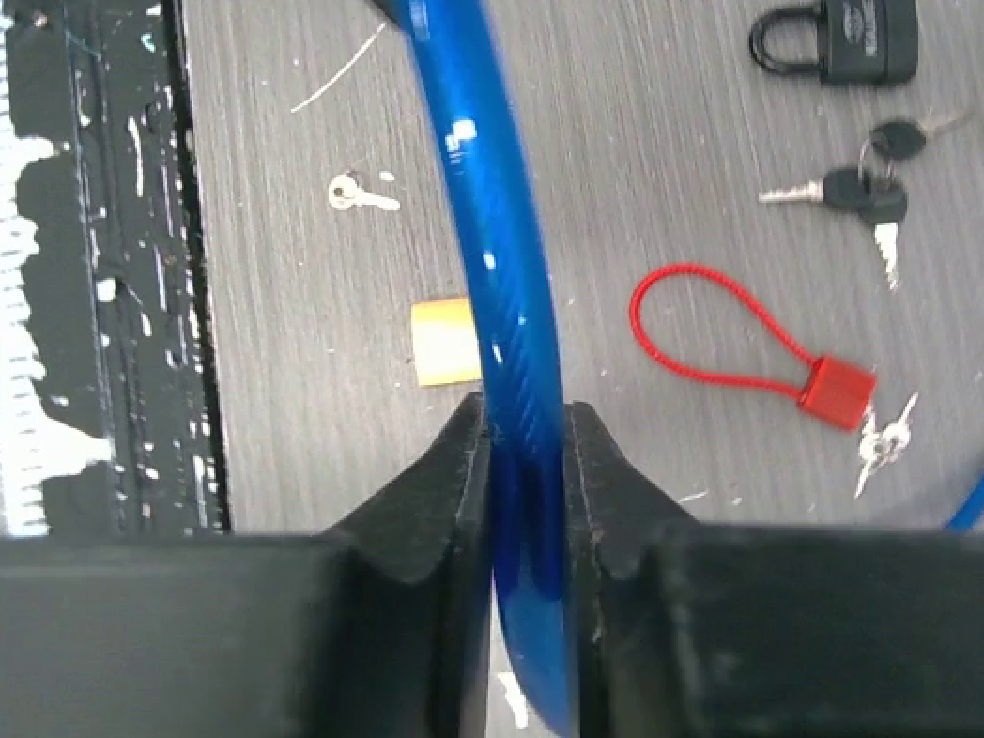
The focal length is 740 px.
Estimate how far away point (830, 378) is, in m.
0.40
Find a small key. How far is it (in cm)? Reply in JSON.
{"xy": [898, 139], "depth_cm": 41.5}
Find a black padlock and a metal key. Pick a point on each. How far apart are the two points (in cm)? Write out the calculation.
Black padlock: at (864, 25), depth ≈ 40.5 cm
Metal key: at (885, 209), depth ≈ 41.2 cm
Difference across the image ≈ 10.2 cm
Depth difference = 41.2 − 40.5 = 0.7 cm
Total distance = √(difference across the image² + depth difference²) = √(10.2² + 0.7²) = 10.2 cm
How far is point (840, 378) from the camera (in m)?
0.40
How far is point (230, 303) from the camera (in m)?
0.44
